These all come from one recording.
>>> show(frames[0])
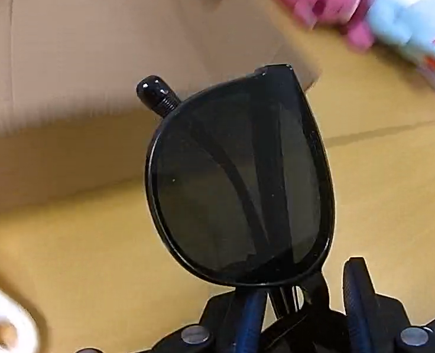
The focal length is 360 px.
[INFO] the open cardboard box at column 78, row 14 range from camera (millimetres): 293
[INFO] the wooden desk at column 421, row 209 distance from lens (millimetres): 327
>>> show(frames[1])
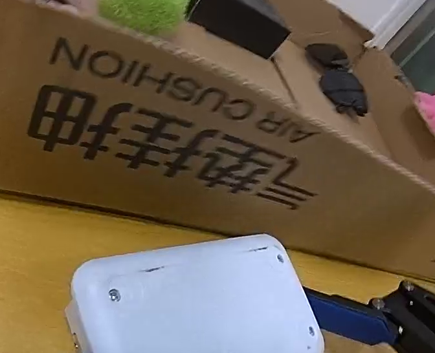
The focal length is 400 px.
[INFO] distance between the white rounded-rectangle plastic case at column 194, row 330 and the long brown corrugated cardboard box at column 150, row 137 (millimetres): 68
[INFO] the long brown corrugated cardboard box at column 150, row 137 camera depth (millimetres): 138
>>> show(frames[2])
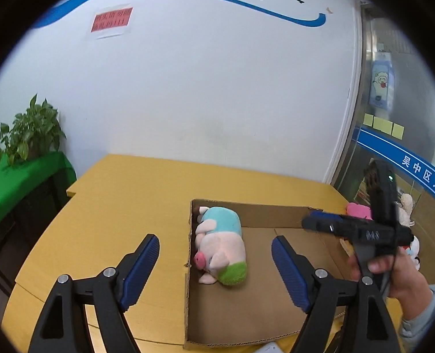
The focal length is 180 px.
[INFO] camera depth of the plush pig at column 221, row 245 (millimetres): 310
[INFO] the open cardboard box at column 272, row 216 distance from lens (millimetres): 501
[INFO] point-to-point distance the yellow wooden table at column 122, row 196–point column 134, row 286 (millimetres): 531
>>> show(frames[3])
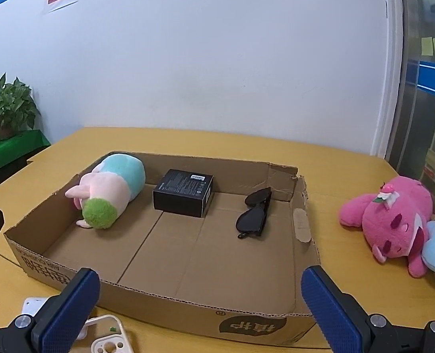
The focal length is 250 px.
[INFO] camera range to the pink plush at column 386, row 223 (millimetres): 348
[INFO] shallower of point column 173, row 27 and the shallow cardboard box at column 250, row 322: shallow cardboard box at column 250, row 322
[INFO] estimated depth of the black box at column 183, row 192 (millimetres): 460
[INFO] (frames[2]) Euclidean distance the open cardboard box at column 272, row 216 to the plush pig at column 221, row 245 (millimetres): 245
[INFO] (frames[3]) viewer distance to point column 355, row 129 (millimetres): 847
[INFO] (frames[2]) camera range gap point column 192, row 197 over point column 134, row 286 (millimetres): 533
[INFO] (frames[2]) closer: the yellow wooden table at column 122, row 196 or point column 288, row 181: yellow wooden table at column 122, row 196
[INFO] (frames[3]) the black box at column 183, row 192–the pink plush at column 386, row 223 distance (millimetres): 381
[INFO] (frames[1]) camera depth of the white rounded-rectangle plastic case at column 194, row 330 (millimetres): 125
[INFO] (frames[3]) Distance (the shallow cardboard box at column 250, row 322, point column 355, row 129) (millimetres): 881
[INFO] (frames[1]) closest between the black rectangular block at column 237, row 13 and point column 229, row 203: point column 229, row 203
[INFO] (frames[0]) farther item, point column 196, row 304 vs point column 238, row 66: point column 238, row 66
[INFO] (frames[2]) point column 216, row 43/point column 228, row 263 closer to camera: point column 228, row 263
